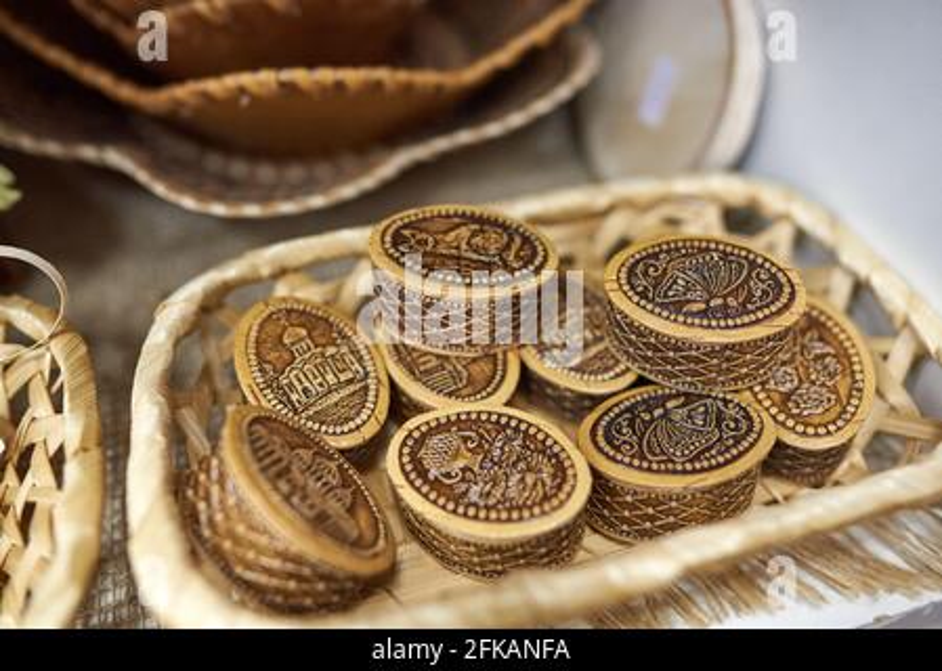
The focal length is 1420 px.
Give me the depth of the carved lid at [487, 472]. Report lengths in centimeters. 46.5 centimeters
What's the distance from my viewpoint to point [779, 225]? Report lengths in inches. 23.1 inches
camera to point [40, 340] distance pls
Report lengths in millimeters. 489 millimeters
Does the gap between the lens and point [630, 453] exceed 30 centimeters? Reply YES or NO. YES
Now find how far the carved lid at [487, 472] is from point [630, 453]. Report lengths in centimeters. 5.1 centimeters
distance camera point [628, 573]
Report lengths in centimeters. 42.0 centimeters
